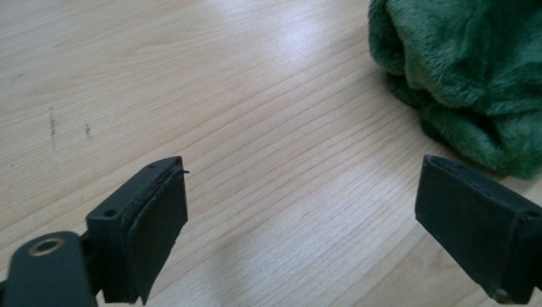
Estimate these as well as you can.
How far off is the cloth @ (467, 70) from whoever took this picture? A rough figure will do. 0.12 metres
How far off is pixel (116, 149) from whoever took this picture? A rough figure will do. 0.17 metres
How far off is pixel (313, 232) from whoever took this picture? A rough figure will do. 0.13 metres
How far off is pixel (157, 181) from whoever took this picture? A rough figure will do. 0.08 metres
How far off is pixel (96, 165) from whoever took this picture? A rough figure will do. 0.16 metres
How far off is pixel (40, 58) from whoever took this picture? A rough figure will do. 0.23 metres
